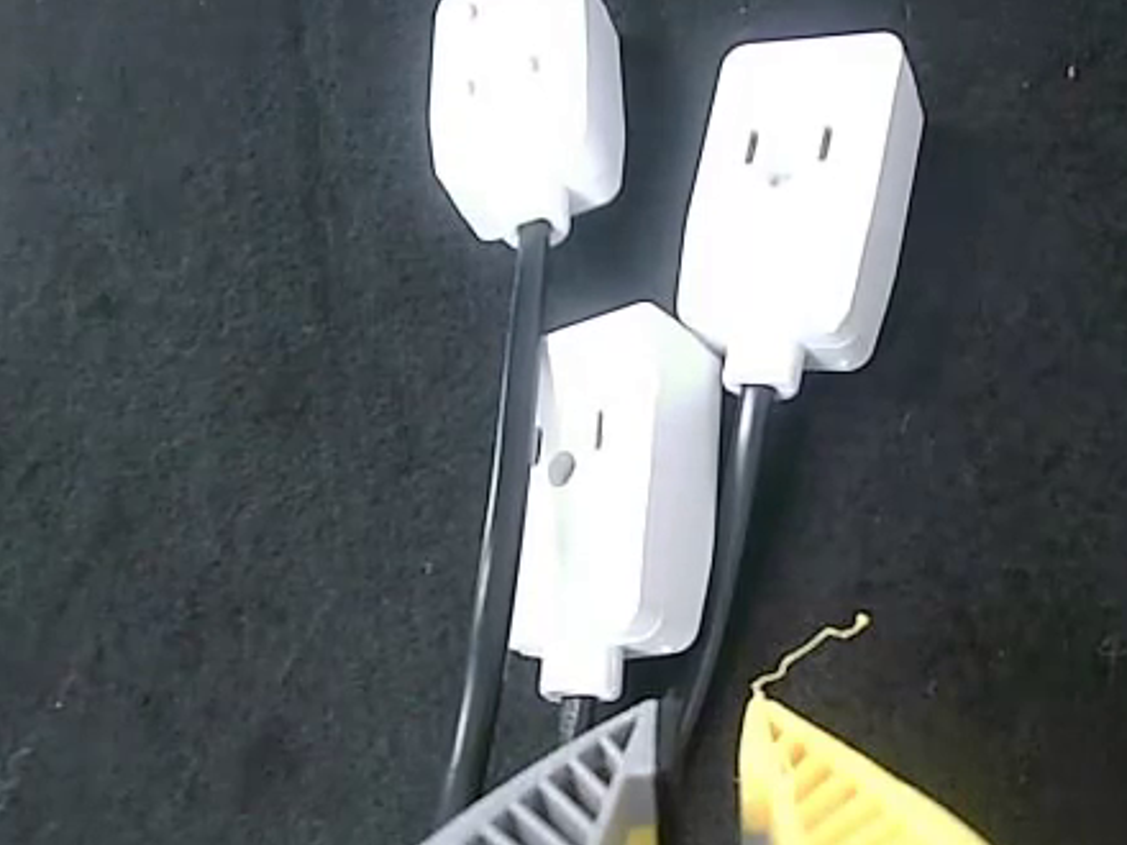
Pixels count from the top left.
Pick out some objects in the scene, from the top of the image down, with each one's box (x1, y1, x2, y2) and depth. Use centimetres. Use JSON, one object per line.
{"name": "white plastic object", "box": [679, 33, 922, 397], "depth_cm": 17.1}
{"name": "white plastic object", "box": [510, 302, 722, 702], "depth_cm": 15.9}

